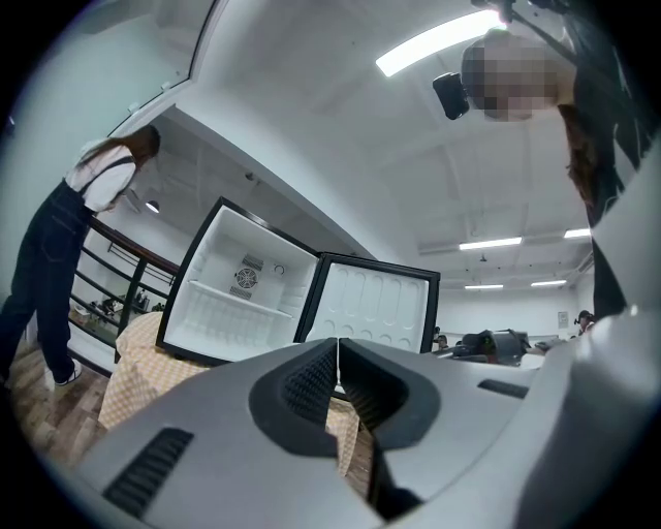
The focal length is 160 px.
camera range to point (278,282)	0.690 m
depth order point (339,161) vs point (259,256) - farther	point (339,161)
measured distance point (339,161) to point (259,256)	2.172 m
measured depth of point (430,141)	1.881 m
